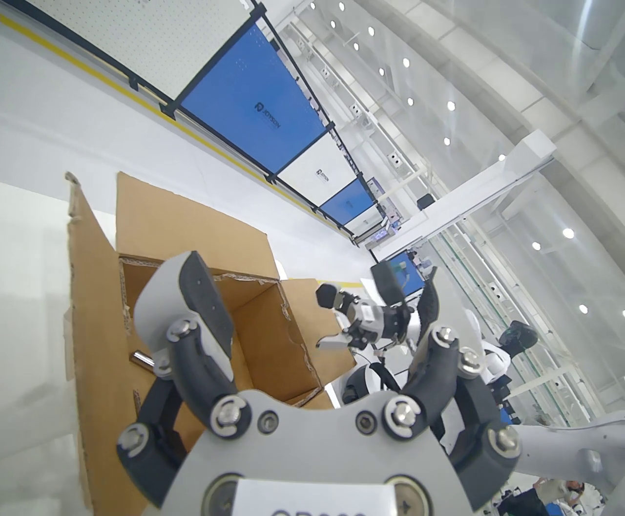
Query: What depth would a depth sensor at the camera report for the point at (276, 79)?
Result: I'd say 6.6ft.
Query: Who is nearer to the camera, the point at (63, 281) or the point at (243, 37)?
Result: The point at (63, 281), it seems.
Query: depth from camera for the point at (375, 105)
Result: Estimated at 19.9ft.
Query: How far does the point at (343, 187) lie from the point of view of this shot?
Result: It's about 12.3ft away.
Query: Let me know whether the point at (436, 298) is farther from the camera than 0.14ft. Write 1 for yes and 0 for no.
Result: 1
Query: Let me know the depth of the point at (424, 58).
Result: Looks like 15.5ft.
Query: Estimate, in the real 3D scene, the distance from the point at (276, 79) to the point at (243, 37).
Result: The distance is about 1.4ft.
